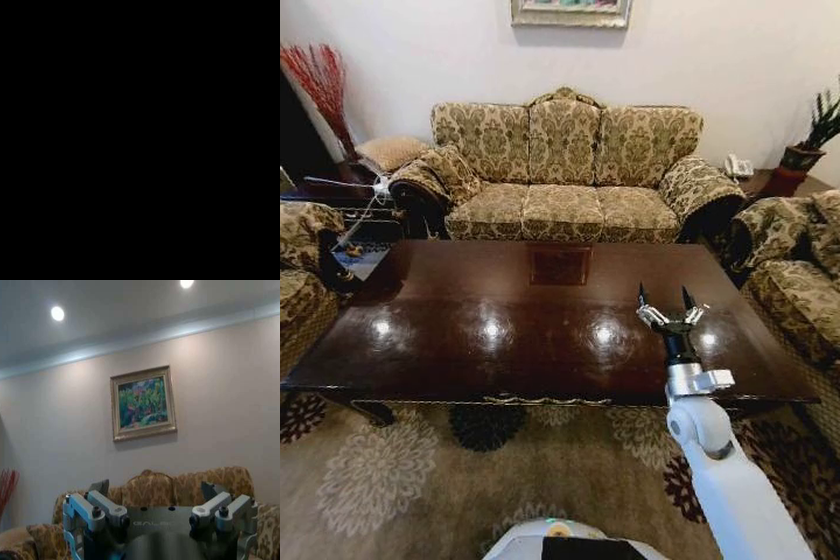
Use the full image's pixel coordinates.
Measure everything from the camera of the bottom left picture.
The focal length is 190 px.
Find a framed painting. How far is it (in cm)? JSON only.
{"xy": [144, 403], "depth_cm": 238.4}
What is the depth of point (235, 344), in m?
2.402
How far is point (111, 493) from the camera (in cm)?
196.3
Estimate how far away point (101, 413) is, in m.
2.442
